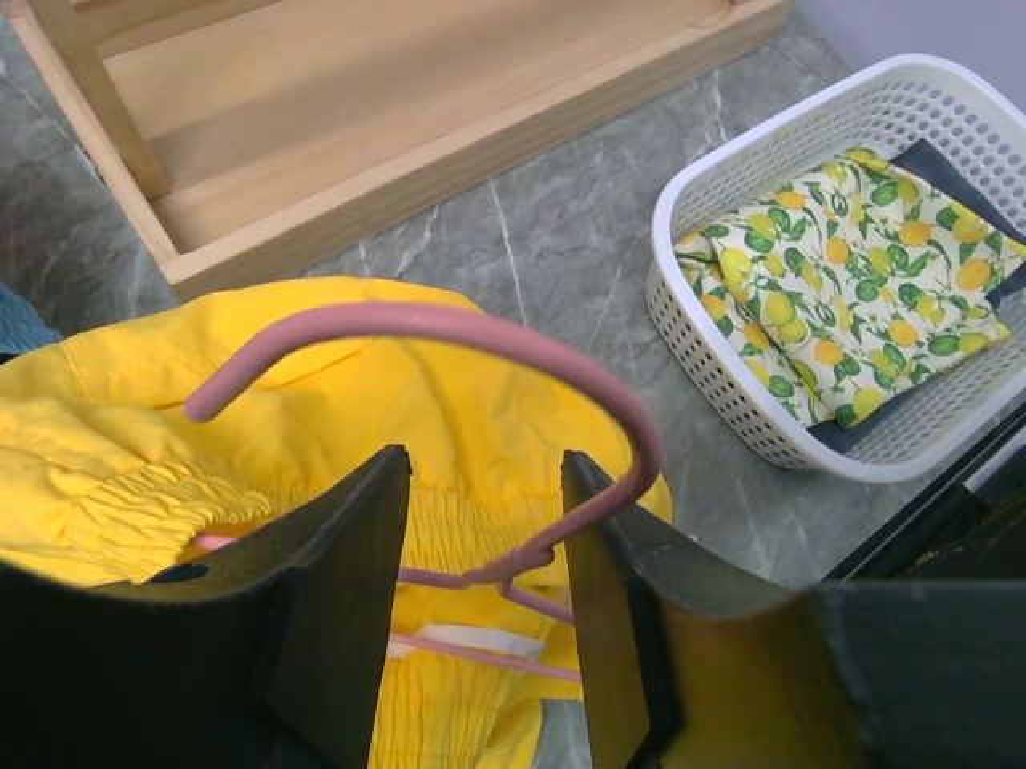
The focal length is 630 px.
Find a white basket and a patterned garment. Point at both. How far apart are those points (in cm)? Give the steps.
White basket: at (903, 100), depth ≈ 50.4 cm
Patterned garment: at (863, 273), depth ≈ 47.6 cm
Gap in the image plane ≈ 15.5 cm
Depth gap = 50.4 - 47.6 = 2.8 cm
Total distance = √(gap in the image plane² + depth gap²) = √(15.5² + 2.8²) = 15.8 cm
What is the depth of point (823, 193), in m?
0.482
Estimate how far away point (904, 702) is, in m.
0.030
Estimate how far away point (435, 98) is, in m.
0.496
